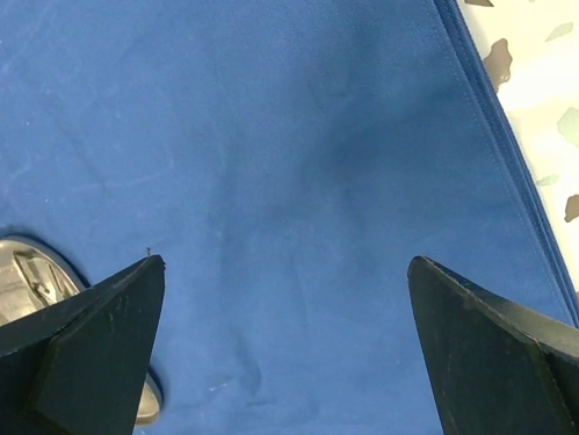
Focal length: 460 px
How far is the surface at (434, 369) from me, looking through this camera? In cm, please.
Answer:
Approx. 12.4 centimetres.
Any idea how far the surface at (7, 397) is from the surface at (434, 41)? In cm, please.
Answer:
Approx. 16.6 centimetres.
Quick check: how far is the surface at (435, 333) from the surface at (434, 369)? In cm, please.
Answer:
Approx. 1.0 centimetres.
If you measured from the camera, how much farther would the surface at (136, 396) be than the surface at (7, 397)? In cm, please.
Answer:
Approx. 5.6 centimetres.
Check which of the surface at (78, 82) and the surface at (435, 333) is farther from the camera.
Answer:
The surface at (78, 82).
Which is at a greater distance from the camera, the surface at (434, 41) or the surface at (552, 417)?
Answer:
The surface at (434, 41).
